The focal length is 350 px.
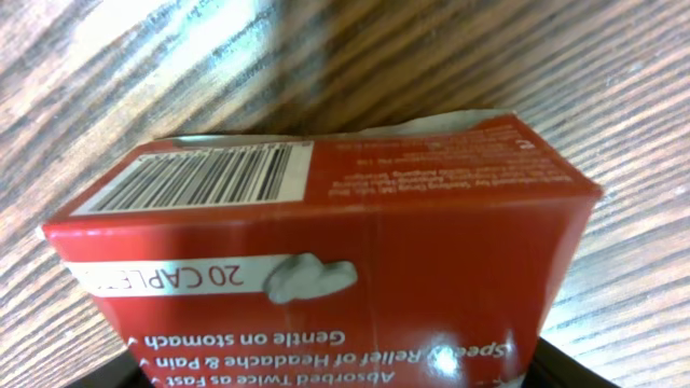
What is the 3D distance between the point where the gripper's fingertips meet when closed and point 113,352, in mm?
76

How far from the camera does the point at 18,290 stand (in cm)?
9.4

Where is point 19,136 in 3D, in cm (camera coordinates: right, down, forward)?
(-6.4, -1.1, 6.9)

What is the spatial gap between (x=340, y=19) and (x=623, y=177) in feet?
0.224

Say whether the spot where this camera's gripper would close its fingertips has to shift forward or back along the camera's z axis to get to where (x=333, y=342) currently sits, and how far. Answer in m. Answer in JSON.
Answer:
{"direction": "back", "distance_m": 0.042}

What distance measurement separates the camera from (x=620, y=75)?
0.063 m

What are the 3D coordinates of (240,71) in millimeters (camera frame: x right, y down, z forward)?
(-18, -22, 62)

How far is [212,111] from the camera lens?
66 mm

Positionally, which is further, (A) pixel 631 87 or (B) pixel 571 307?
(B) pixel 571 307

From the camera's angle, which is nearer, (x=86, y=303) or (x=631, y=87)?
(x=631, y=87)

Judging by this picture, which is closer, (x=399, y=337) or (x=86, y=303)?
(x=399, y=337)

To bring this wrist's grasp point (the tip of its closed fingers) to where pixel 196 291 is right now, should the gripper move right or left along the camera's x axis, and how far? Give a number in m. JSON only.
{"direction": "left", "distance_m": 0.020}

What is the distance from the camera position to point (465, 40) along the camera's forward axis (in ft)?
0.195

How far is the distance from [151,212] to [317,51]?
3.7 cm

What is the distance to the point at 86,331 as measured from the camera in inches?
4.12

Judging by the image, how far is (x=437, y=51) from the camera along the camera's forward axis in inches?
2.38

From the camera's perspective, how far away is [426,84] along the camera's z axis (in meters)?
0.064

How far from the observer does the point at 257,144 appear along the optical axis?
62 millimetres

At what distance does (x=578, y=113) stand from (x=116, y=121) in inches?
3.51

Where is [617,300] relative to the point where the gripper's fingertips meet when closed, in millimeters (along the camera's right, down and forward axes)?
(78, -5, 3)

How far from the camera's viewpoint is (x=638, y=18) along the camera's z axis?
58 mm

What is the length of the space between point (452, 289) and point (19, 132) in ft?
0.279

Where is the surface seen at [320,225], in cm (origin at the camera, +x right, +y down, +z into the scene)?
(-0.3, 0.4, 4.3)

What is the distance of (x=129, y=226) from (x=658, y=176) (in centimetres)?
10.0
